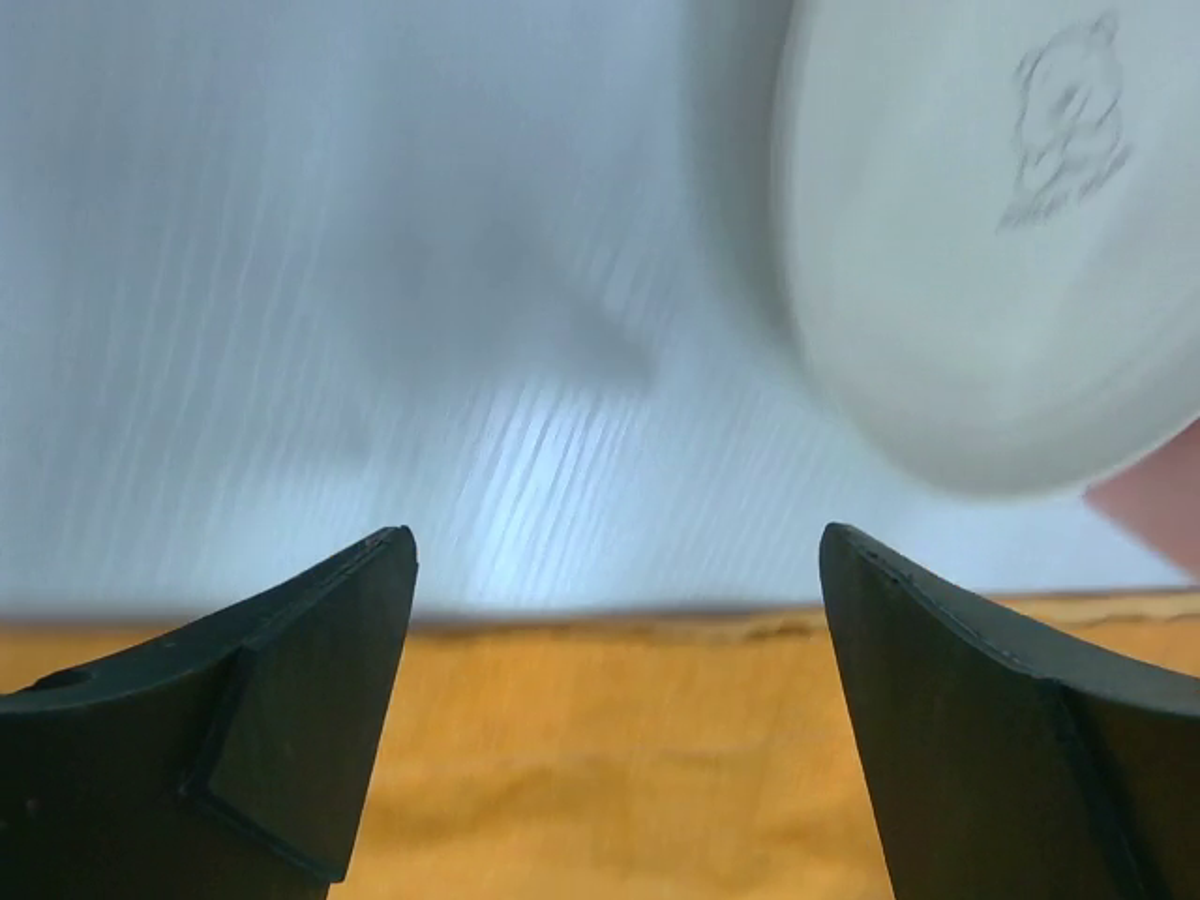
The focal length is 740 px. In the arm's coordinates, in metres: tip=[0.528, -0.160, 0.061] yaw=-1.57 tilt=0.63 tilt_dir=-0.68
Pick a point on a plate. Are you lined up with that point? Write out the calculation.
Plate: pixel (994, 225)
Going straight down, the gripper lands at: (552, 475)
Gap right in the picture ≈ 0.122 m
Gap up in the picture ≈ 0.055 m
Picture right, in the arm's axes = (cos(yaw), sin(yaw)) = (cos(-1.57), sin(-1.57)) = (0.001, -1.000)
Picture up, in the arm's axes = (-sin(yaw), cos(yaw)) = (1.000, 0.001)
Move = gap right * picture right + gap up * picture up = 0.122 * (0.001, -1.000) + 0.055 * (1.000, 0.001) = (0.055, -0.122) m
Goal = tip + move = (0.528, -0.160) + (0.055, -0.122) = (0.583, -0.282) m
Length of the move = sqrt(0.055^2 + (-0.122)^2) = 0.134 m
Lined up (within 0.02 m)? 0.134 >= 0.02, so no
